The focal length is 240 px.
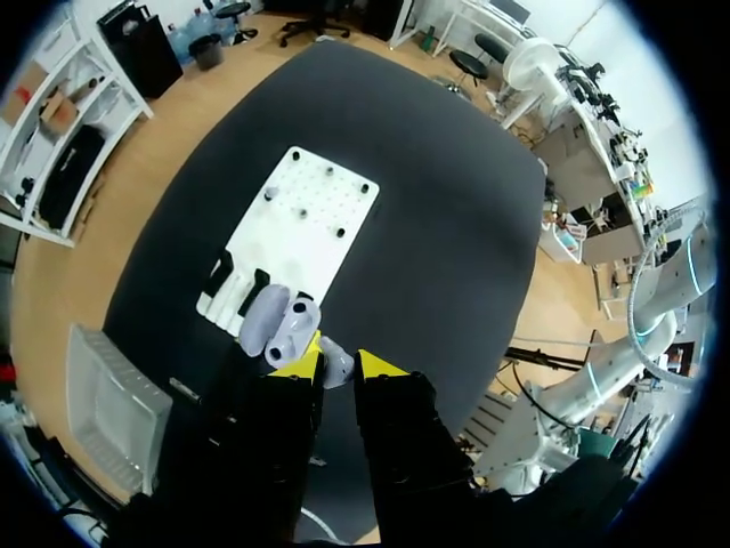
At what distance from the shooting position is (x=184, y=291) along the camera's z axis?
305mm

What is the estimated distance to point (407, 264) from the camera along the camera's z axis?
355 millimetres

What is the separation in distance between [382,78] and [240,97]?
1.271 m

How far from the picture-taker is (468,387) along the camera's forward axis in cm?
34.1

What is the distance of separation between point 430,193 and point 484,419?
1.882 ft

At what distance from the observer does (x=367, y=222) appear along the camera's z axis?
35.5 cm

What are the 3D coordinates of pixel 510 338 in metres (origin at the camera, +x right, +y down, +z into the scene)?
(0.303, 0.135, 0.366)

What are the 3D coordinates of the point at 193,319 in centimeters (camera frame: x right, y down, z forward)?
(-23.3, 7.8, 30.1)

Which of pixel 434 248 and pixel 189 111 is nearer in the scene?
pixel 434 248

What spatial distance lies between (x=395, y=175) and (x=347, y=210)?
10.7 cm

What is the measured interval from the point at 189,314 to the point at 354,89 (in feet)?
1.655

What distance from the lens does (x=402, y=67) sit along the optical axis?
0.425 meters

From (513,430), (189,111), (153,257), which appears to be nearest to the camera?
(153,257)

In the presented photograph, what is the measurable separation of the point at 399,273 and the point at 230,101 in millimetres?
1580

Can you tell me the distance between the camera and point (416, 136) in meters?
0.392

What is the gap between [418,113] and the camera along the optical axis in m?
0.403

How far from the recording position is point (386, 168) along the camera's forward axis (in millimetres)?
373

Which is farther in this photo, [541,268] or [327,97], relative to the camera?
[541,268]

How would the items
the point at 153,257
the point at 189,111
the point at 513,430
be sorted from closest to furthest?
the point at 153,257 < the point at 513,430 < the point at 189,111

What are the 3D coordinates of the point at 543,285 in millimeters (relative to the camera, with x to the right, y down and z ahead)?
(1294, 129, 1221)

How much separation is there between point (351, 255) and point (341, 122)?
0.242m

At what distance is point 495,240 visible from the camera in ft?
1.265
